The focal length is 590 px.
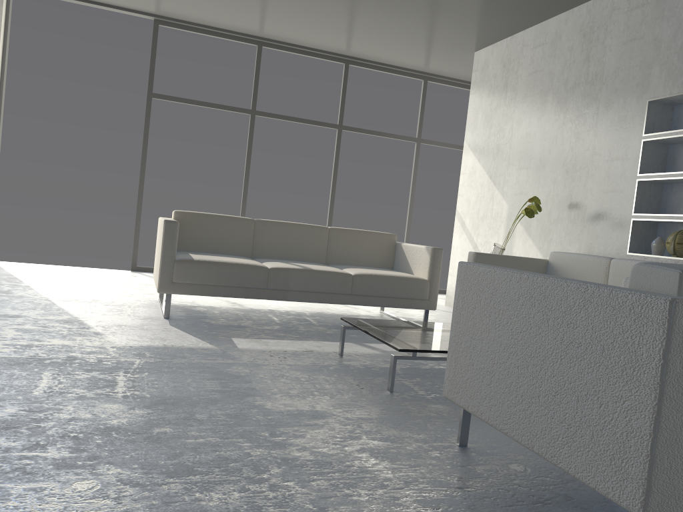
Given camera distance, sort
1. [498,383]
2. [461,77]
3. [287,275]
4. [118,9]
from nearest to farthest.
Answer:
[498,383] < [287,275] < [118,9] < [461,77]

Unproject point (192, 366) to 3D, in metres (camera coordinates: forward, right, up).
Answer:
(2.53, -0.64, -0.47)

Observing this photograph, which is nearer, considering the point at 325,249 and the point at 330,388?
the point at 330,388

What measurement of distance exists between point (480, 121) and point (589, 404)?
4624 mm

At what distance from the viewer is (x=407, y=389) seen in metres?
2.53

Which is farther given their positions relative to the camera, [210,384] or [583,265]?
[583,265]

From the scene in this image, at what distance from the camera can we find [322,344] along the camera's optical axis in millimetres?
3298

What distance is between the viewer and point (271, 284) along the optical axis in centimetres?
373

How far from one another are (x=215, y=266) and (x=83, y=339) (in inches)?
38.7

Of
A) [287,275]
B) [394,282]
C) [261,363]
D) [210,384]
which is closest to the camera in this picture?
[210,384]

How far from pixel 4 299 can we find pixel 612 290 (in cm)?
354

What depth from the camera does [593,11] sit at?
14.0ft

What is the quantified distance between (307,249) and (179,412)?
2.55 metres

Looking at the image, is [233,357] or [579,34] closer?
[233,357]

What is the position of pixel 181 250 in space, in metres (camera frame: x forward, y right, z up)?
(4.12, -1.12, 0.04)

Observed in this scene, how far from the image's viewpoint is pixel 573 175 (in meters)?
4.32

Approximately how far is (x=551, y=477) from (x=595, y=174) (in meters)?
2.92

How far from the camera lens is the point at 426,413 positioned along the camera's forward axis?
2225 millimetres

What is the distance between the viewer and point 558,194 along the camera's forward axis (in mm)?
4459

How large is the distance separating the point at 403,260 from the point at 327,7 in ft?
7.47

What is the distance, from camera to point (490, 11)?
15.5 ft

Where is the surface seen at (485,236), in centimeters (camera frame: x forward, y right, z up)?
(532, 130, 18)

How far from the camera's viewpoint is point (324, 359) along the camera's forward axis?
9.65 ft
